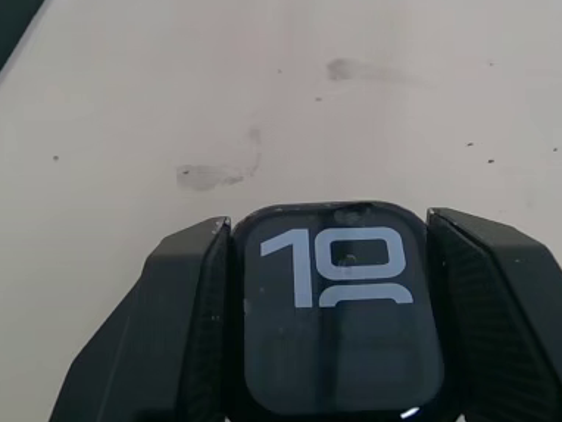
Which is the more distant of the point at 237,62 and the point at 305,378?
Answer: the point at 237,62
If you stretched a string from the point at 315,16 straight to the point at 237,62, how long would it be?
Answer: 1.2 inches
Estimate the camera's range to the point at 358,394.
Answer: 3.1 inches
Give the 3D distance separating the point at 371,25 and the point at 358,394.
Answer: 5.0 inches
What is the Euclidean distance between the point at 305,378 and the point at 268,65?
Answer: 4.4 inches
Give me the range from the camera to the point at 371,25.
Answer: 6.9 inches
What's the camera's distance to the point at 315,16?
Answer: 7.1 inches
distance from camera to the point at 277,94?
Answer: 6.4 inches
